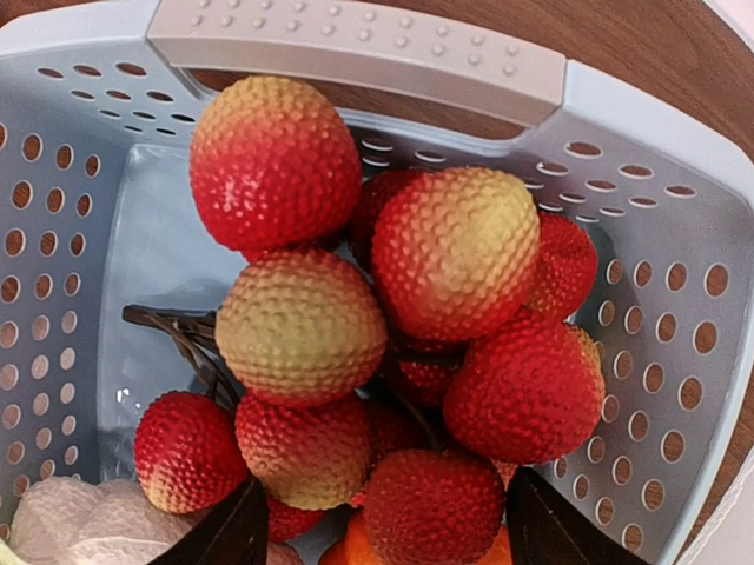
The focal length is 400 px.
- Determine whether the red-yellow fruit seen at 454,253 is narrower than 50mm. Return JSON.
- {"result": true}
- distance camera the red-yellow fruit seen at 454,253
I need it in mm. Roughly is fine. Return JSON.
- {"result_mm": 68}
